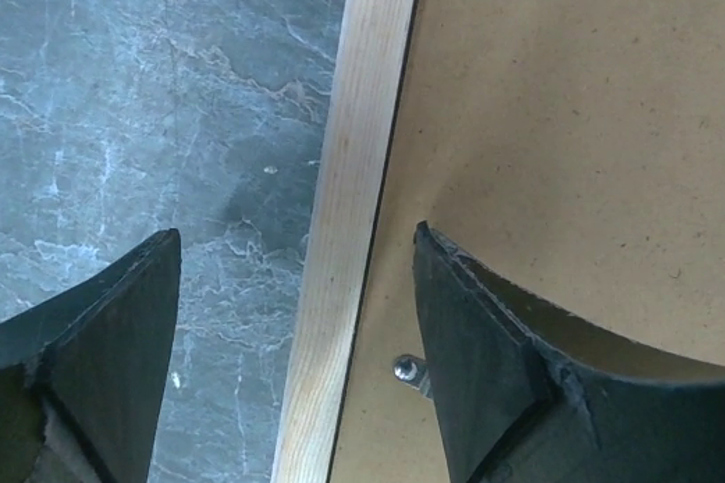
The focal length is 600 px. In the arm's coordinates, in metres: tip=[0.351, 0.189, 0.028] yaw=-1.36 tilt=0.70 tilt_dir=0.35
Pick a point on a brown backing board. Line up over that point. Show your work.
Brown backing board: pixel (643, 137)
Spot straight below the gripper: (305, 221)
Gap right in the picture ~ 0.086 m
Gap up in the picture ~ 0.026 m
Picture right, in the arm's axes = (cos(yaw), sin(yaw)) = (cos(-1.36), sin(-1.36)) = (0.209, -0.978)
Picture up, in the arm's axes = (-sin(yaw), cos(yaw)) = (0.978, 0.209)
Move = gap right * picture right + gap up * picture up = 0.086 * (0.209, -0.978) + 0.026 * (0.978, 0.209) = (0.043, -0.079) m
Goal = tip + move = (0.351, 0.189) + (0.043, -0.079) = (0.394, 0.110) m
Distance to move = sqrt(0.043**2 + (-0.079)**2) = 0.090 m
Lined up to begin with (within 0.02 m)? 0.090 >= 0.02, so no
